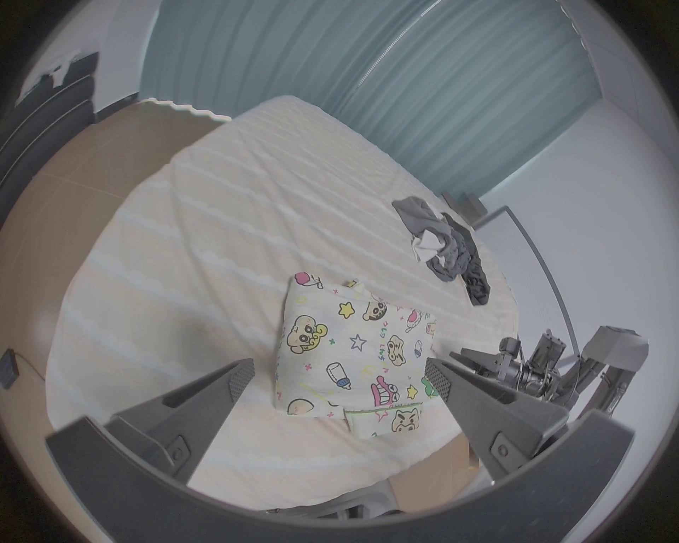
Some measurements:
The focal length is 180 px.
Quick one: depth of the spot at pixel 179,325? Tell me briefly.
I'd say 0.160 metres.
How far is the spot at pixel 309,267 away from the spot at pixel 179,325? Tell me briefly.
approx 0.206 metres
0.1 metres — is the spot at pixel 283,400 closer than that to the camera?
no
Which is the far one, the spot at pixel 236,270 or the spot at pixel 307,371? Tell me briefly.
The spot at pixel 236,270.
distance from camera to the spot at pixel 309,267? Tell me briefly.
About 0.305 metres.
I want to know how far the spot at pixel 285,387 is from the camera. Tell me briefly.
Estimated at 0.170 metres.
